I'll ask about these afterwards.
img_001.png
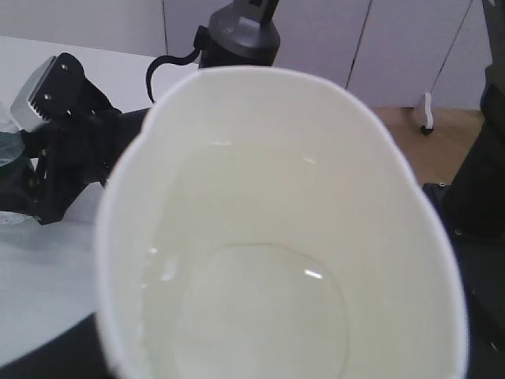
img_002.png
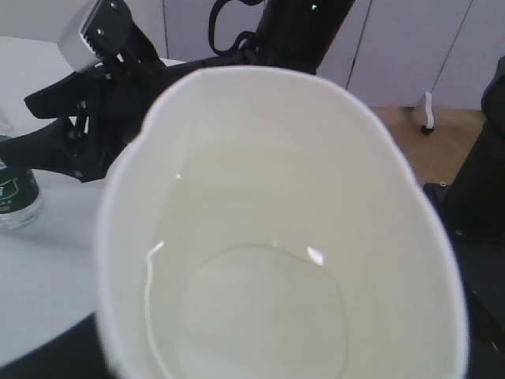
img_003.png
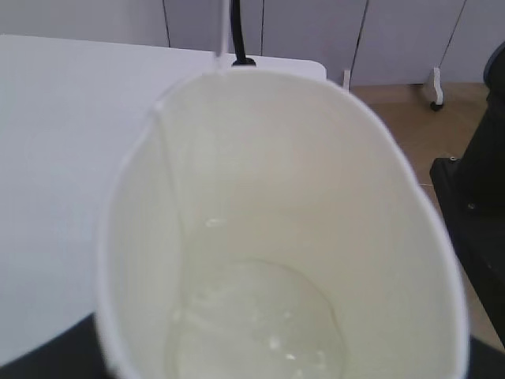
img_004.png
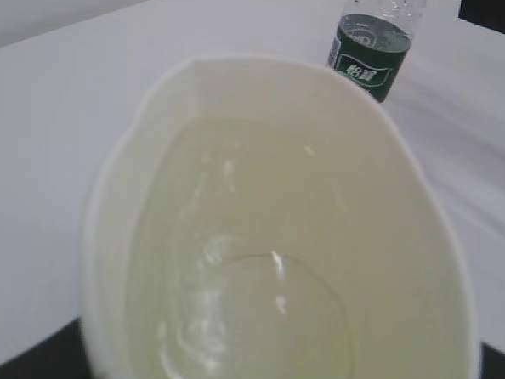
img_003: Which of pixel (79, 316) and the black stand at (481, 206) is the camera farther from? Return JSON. {"answer": "black stand at (481, 206)"}
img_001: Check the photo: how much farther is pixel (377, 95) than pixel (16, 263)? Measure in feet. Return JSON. {"answer_ft": 5.4}
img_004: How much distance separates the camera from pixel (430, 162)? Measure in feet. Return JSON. {"answer_ft": 1.2}
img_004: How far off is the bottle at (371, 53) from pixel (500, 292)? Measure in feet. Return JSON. {"answer_ft": 0.7}
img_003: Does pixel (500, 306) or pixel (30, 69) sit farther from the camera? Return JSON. {"answer": "pixel (30, 69)"}
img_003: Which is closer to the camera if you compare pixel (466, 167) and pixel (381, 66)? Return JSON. {"answer": "pixel (466, 167)"}
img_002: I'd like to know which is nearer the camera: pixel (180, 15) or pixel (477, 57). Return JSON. {"answer": "pixel (180, 15)"}
